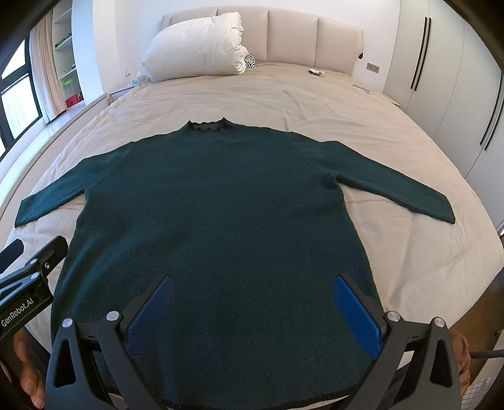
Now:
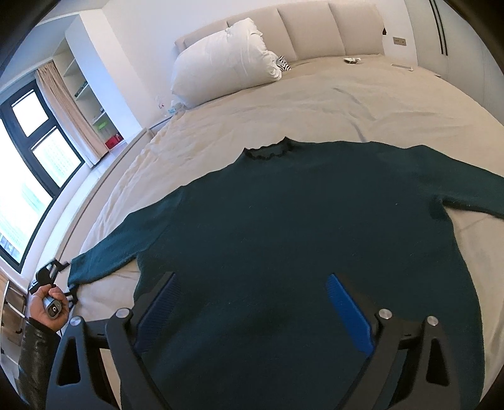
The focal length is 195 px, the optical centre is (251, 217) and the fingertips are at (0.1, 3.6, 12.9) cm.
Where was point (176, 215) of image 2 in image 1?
[122, 163]
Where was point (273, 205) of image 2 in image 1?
[198, 161]
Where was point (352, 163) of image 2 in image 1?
[267, 143]
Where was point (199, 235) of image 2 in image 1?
[138, 176]
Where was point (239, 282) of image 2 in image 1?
[160, 209]
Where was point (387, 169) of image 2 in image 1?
[295, 151]
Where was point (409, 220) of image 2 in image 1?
[301, 184]
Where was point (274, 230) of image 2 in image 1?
[194, 177]
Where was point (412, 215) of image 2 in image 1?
[304, 182]
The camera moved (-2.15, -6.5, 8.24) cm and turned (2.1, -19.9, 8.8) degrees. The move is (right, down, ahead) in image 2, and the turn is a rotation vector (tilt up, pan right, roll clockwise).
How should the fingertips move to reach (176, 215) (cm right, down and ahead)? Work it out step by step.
Same point in image 1: (122, 163)
Lens distortion: too large to triangulate
Estimated depth ~ 32.4 cm
Right of the camera ~ -13.3 cm
Down from the camera ~ -0.5 cm
From the fingertips = (right, down, depth) - fingertips = (-13.3, -0.5, 32.4) - (0.1, 3.6, 12.9) = (-13.4, -4.1, 19.5) cm
Between the fingers? no
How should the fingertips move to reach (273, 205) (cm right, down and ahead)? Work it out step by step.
Same point in image 1: (198, 161)
Lens distortion: too large to triangulate
Estimated depth ~ 25.9 cm
Right of the camera = (x - centre x) * depth / focal length = (273 - 251) * 25.9 / 195 = 2.9 cm
Down from the camera = (y - centre y) * depth / focal length = (205 - 217) * 25.9 / 195 = -1.6 cm
From the fingertips = (right, down, depth) - fingertips = (2.9, -1.6, 25.9) - (0.1, 3.6, 12.9) = (2.8, -5.2, 13.0) cm
Between the fingers? no
